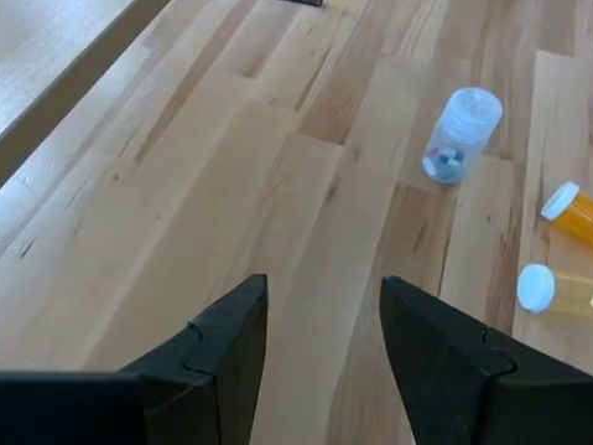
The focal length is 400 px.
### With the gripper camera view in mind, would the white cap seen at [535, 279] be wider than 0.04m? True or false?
false

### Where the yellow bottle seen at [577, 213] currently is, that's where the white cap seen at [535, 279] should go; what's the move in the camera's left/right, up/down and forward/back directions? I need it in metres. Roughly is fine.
0.04m right, 0.04m up, 0.02m forward

